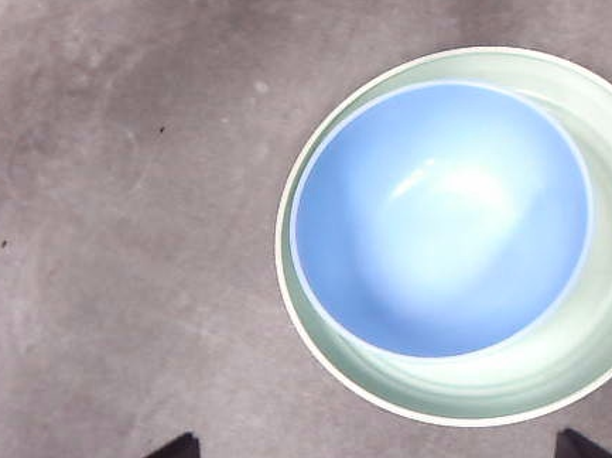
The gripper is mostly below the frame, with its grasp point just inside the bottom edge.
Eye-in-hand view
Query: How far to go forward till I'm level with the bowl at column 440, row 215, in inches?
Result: 9.4 inches forward.
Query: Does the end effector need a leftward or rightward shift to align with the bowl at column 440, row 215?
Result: The answer is right.
